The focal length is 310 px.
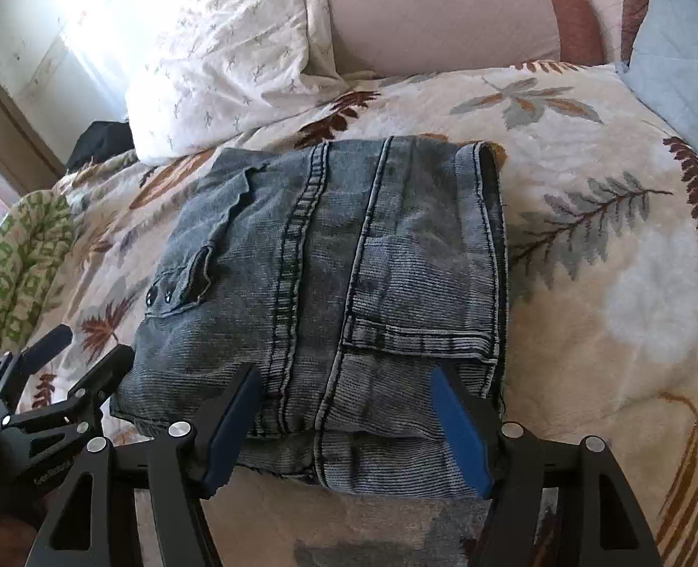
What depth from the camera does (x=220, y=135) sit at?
37.0 cm

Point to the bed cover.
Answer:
[620,280]

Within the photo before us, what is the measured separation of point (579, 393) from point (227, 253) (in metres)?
0.181

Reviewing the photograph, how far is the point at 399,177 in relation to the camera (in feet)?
0.491

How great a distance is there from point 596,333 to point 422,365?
0.099 meters

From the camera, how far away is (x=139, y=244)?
0.303 metres

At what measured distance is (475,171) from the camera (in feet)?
0.512

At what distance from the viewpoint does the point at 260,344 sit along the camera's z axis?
0.396ft

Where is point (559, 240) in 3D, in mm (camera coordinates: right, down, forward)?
(128, -27, 153)

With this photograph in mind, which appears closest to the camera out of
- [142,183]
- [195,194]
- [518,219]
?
[518,219]

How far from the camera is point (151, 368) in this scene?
12.3 centimetres

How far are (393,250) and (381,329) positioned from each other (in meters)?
0.036

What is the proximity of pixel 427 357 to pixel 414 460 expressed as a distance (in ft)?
0.129

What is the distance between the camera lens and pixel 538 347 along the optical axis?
0.128 meters

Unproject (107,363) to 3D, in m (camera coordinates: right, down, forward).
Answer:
(-0.133, 0.043, 0.126)

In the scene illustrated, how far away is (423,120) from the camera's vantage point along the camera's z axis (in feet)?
0.851

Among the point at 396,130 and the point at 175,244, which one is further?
the point at 396,130

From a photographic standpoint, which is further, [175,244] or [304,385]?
[175,244]
